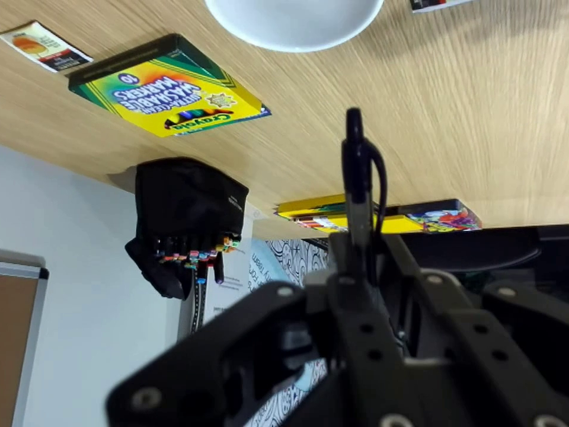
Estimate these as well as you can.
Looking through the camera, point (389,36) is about 391 mm away.
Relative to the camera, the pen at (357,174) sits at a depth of 144 mm.
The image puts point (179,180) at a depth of 695 mm.
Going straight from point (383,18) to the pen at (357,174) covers 278 mm.
